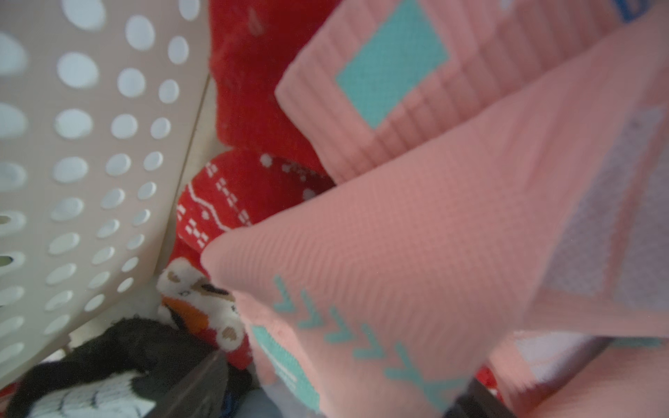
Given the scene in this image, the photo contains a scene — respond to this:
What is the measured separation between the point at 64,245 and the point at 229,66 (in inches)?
3.66

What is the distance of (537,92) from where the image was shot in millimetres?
51

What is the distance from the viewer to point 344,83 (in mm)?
61

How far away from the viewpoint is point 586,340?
0.10 metres

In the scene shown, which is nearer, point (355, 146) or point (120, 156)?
point (355, 146)

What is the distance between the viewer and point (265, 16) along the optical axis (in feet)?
0.20

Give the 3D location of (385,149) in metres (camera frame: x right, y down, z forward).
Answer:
(0.015, -0.019, 0.065)

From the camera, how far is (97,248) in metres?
0.10

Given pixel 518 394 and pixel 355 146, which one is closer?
pixel 355 146

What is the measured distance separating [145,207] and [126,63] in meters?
0.06

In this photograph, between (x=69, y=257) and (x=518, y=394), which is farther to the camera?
(x=518, y=394)

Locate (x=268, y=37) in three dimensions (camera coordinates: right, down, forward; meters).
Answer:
(-0.017, -0.047, 0.065)

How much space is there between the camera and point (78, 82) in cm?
6.7

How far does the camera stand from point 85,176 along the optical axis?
8.4 centimetres

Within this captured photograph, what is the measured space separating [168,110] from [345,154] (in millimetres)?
80

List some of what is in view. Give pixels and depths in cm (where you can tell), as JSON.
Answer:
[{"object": "red sock", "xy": [246, 188], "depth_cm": 10.2}, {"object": "pink sock", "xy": [398, 235]}, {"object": "white basket", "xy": [72, 144], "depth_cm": 7.5}]

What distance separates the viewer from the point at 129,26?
7.0 cm

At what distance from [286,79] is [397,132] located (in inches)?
1.33
